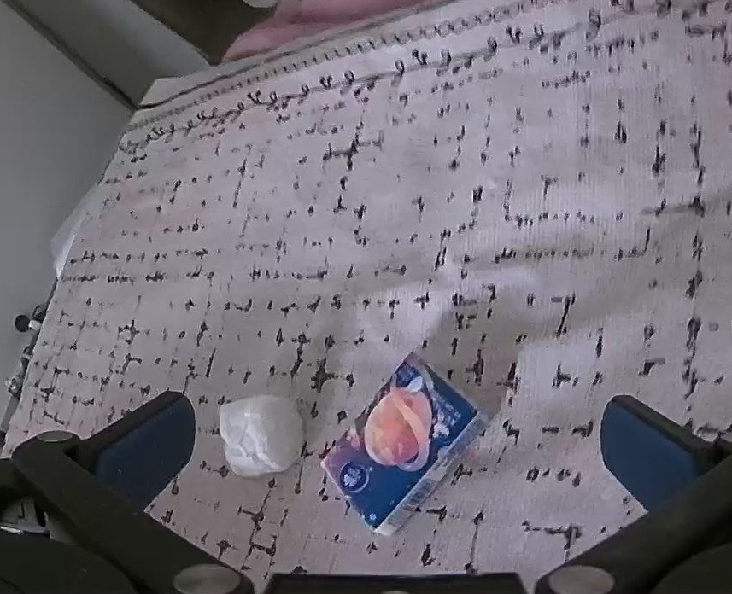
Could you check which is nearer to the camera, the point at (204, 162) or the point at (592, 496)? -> the point at (592, 496)
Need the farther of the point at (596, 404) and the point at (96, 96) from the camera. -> the point at (96, 96)
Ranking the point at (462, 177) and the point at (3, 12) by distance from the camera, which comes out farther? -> the point at (3, 12)
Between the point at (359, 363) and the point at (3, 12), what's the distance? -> 149.0 centimetres
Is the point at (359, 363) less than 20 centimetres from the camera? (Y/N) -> N
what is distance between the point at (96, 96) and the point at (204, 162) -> 125.8 centimetres
